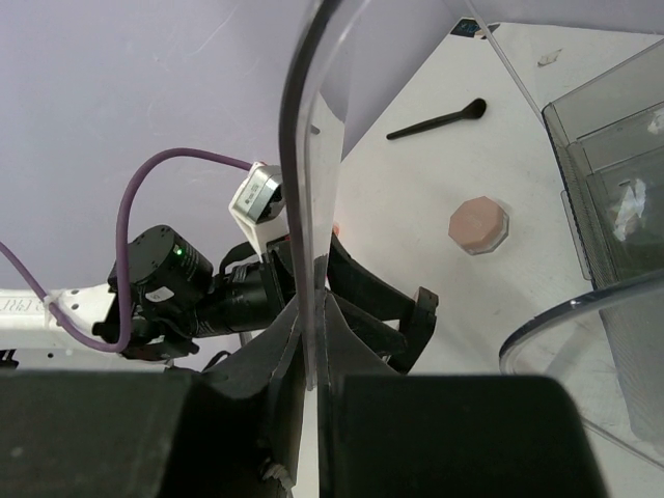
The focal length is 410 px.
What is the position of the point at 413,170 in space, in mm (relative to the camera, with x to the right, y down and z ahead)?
(130, -136, 652)

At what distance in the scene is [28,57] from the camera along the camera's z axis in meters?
0.59

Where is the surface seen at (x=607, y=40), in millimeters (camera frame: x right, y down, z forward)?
(340, -265, 497)

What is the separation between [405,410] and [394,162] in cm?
69.6

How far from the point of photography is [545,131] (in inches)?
19.79

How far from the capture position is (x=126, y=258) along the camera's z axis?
318 millimetres

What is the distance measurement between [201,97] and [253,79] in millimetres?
96

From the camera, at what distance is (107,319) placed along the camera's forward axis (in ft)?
1.22

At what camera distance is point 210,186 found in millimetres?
795

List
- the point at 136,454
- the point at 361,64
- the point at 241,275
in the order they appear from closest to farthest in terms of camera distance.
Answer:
the point at 136,454 → the point at 241,275 → the point at 361,64

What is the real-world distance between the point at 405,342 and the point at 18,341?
390 millimetres

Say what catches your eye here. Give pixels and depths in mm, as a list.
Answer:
- pink round compact (478, 223): 474 mm

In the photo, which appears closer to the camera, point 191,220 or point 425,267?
point 425,267

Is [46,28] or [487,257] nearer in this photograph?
[487,257]

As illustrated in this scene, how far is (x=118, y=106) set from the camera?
0.67 metres

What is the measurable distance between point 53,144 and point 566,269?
0.77m

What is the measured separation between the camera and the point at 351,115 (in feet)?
2.68

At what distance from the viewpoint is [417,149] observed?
2.187 ft
